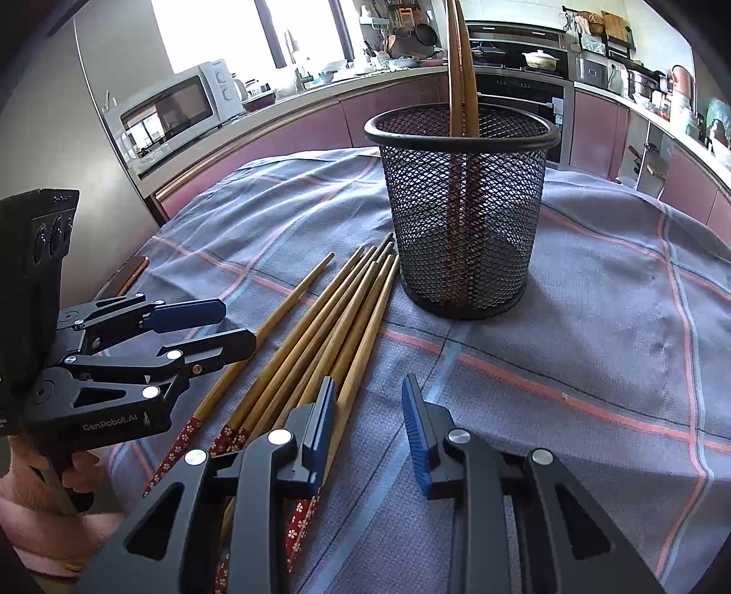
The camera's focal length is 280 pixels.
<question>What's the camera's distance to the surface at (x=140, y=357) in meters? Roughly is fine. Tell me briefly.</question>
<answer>About 0.10 meters from the camera.</answer>
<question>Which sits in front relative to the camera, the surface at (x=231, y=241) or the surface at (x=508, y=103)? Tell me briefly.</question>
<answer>The surface at (x=231, y=241), by the look of it.</answer>
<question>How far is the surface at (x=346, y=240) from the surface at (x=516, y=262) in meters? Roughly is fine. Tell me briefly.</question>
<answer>~0.13 meters</answer>
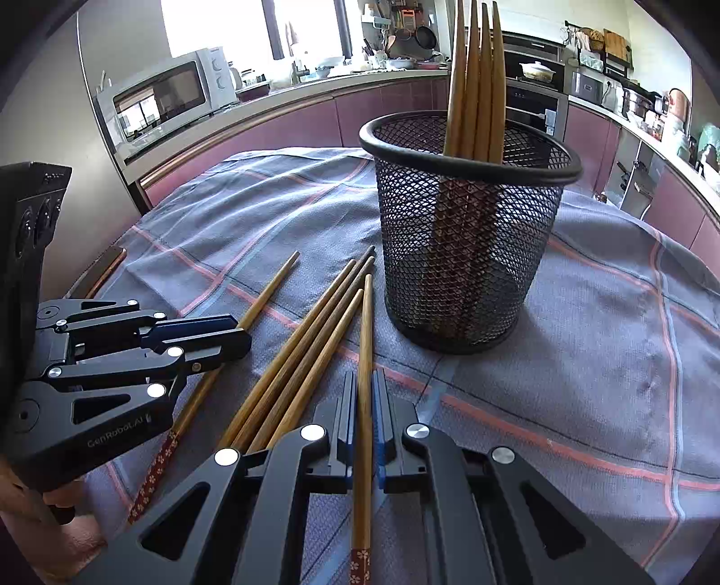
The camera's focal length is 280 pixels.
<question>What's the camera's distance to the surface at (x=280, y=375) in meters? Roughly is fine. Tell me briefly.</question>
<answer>About 0.13 meters from the camera.</answer>
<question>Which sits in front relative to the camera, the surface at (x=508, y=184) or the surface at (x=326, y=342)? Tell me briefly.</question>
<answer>The surface at (x=508, y=184), by the look of it.</answer>
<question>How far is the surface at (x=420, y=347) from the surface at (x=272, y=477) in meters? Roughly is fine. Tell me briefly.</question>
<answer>~0.10 meters</answer>
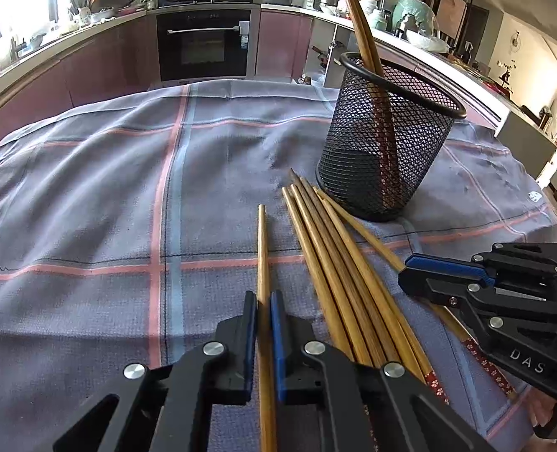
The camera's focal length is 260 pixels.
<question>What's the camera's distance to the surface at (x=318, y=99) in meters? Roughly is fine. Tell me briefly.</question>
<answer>About 0.29 meters from the camera.</answer>
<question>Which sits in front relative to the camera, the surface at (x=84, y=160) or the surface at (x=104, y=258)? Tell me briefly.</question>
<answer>The surface at (x=104, y=258), by the look of it.</answer>
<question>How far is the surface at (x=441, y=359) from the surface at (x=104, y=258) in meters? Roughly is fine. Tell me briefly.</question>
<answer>~0.21 meters</answer>
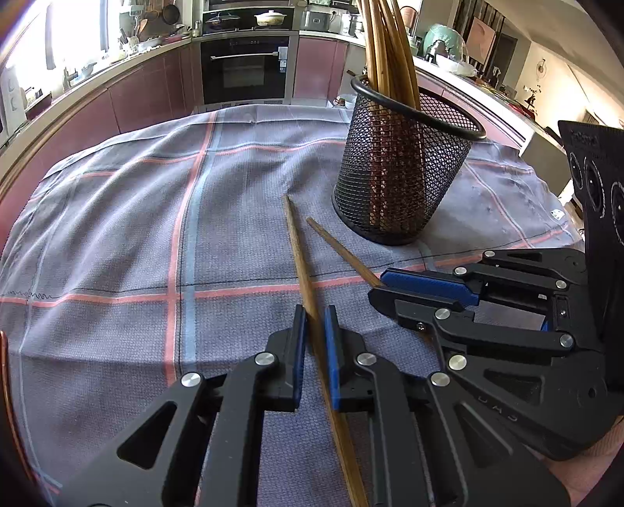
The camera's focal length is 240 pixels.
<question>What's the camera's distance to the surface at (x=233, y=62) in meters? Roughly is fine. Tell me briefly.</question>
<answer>About 1.49 meters from the camera.</answer>
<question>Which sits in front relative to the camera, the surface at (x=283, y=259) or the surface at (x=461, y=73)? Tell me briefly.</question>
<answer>The surface at (x=283, y=259), by the look of it.</answer>
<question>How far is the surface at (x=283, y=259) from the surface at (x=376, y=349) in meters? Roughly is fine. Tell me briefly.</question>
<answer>~0.08 meters</answer>
